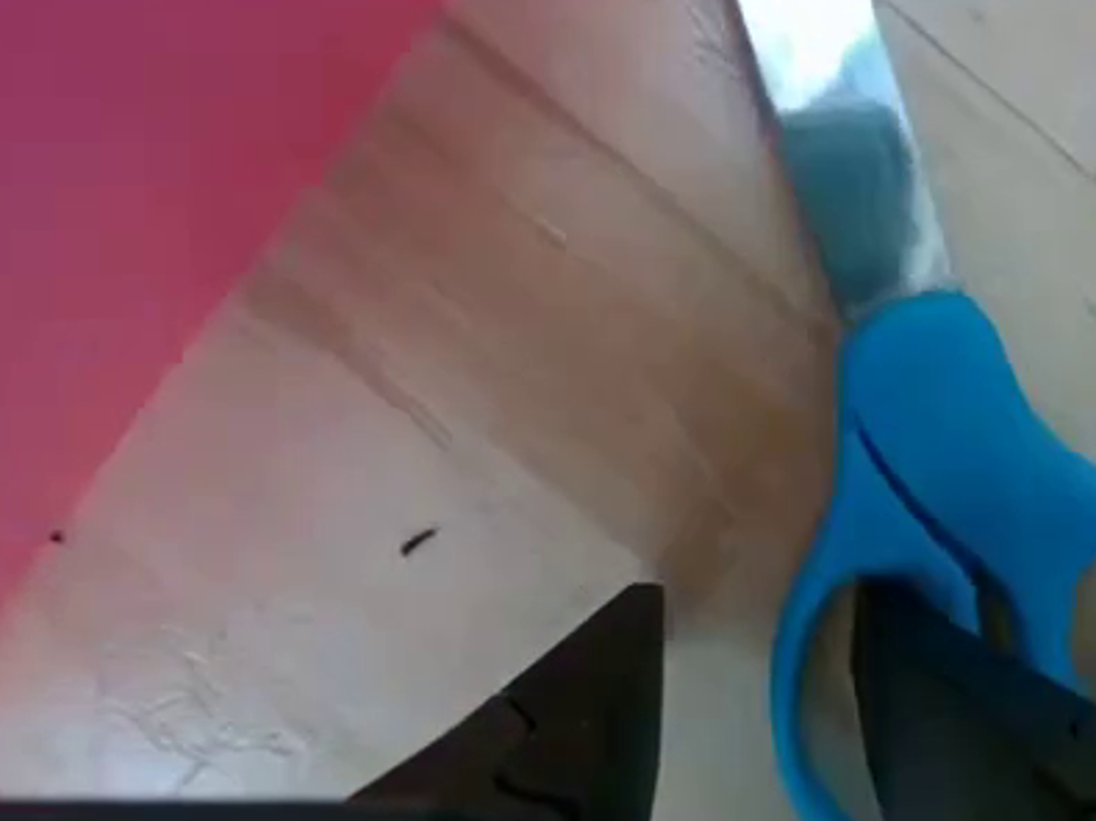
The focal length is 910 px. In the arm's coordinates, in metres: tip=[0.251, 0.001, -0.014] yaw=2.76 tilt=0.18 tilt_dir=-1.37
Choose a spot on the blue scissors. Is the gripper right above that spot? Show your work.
Blue scissors: pixel (983, 564)
Going straight down, the gripper lands at: (764, 620)
Gap right in the image ~ 0.025 m
Gap up in the image ~ 0.009 m
Image right, in the arm's axes = (cos(yaw), sin(yaw)) = (cos(2.76), sin(2.76)) = (-0.928, 0.372)
Image up, in the arm's axes = (-sin(yaw), cos(yaw)) = (-0.372, -0.928)
Move = gap right * image right + gap up * image up = 0.025 * (-0.928, 0.372) + 0.009 * (-0.372, -0.928) = (-0.027, 0.001) m
New position = tip + move = (0.251, 0.001) + (-0.027, 0.001) = (0.224, 0.002) m
Length of the move = sqrt((-0.027)**2 + 0.001**2) = 0.027 m
Lined up (within 0.02 m)? 0.027 >= 0.02, so no
